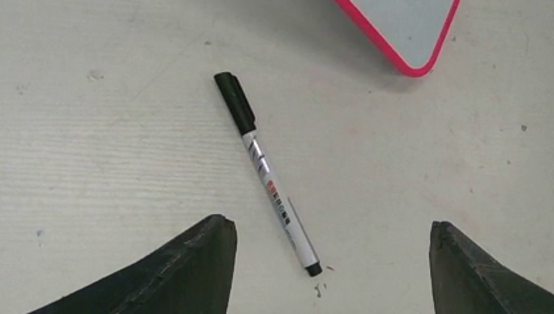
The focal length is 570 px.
<question>Ranking the surface at (512, 76) and the surface at (104, 263) by distance from the camera, which comes out farther?</question>
<answer>surface at (512, 76)</answer>
<question>Estimate the distance from the camera to the surface at (169, 38). (in millimetres) Roughly is fine. Leave out the unit.</question>
<answer>374</answer>
<question>Identify the one closer to the camera: the surface at (225, 237) or the surface at (507, 209).</question>
<answer>surface at (225, 237)</answer>
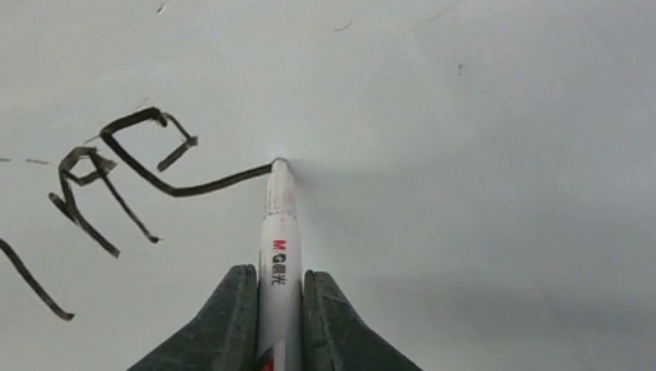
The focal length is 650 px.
<question>Ranking the surface at (208, 89) and the surface at (353, 267) by distance from the camera, which comes out farther?</question>
<answer>surface at (353, 267)</answer>
<question>Estimate the distance from the camera to the surface at (171, 153). (in millimetres) Roughly is fine. Leave out the unit.</question>
<answer>179</answer>
<question>Identify the one closer to the camera: the surface at (11, 155) or the surface at (484, 281).</question>
<answer>surface at (11, 155)</answer>
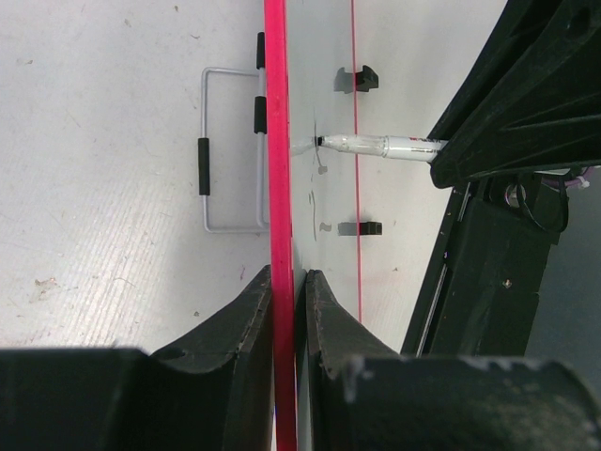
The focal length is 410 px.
<question>Ranking the surface at (284, 262) and the surface at (169, 147) by distance from the camera, which comes out farther?</question>
<answer>surface at (169, 147)</answer>
<question>Estimate the distance from the camera to the surface at (212, 120). (in millimetres) Roughly is fine. Leave out the unit.</question>
<answer>383</answer>
<question>Identify the one closer to the camera: the surface at (214, 22) or the surface at (242, 413).</question>
<answer>surface at (242, 413)</answer>
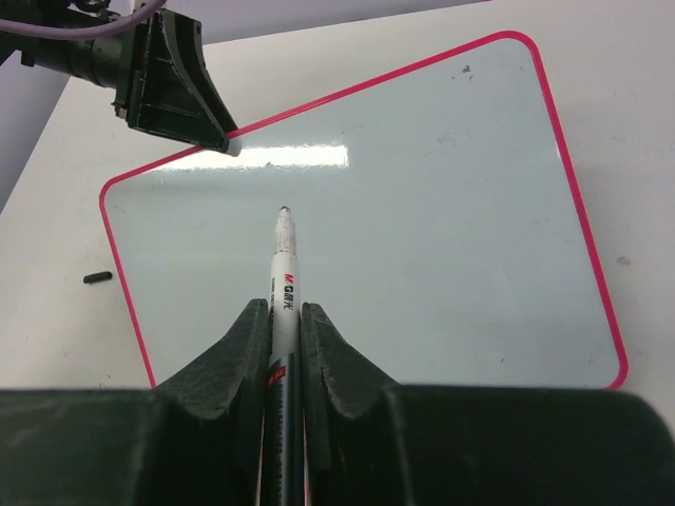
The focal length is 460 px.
<question>Ranking the surface at (186, 350) and the surface at (289, 439) by distance from the camera, which comes out farther?</question>
<answer>surface at (186, 350)</answer>
<question>Estimate the distance from the camera to the surface at (285, 324). (in millimetres) Roughly is fine. Leave out the unit.</question>
<answer>133</answer>
<question>Identify the one closer to the camera: the surface at (8, 190) or the surface at (412, 341).</question>
<answer>surface at (412, 341)</answer>
